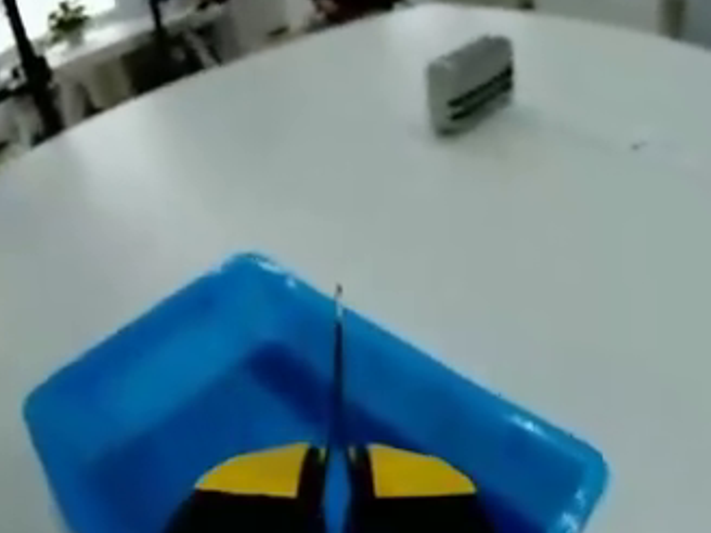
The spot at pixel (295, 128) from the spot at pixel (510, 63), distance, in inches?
9.0 inches

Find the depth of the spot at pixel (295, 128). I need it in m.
0.453 meters

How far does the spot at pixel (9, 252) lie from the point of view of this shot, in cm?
33.7 centimeters

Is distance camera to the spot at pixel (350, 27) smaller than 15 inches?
no

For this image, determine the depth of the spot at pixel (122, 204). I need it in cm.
37.4 centimeters

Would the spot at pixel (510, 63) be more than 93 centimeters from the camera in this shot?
no

